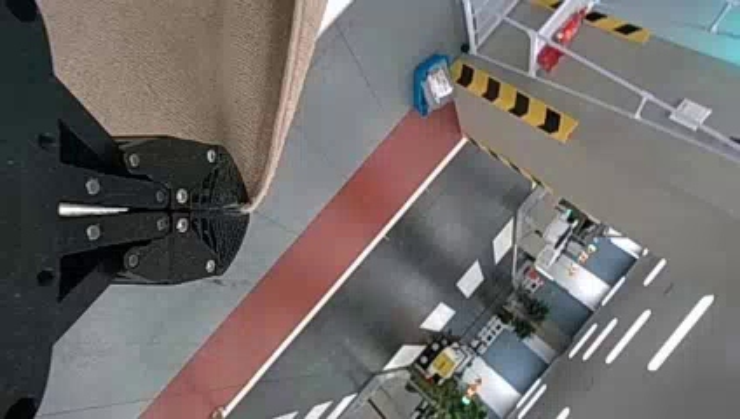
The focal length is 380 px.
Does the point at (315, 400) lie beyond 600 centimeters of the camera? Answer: no
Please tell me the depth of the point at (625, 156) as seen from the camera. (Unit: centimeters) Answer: About 177.8 centimeters from the camera.
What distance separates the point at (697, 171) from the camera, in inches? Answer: About 64.8 inches.
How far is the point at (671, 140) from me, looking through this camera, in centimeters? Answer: It's about 171.1 centimeters away.
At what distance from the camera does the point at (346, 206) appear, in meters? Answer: 2.389 meters, roughly.
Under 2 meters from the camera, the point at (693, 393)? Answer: no
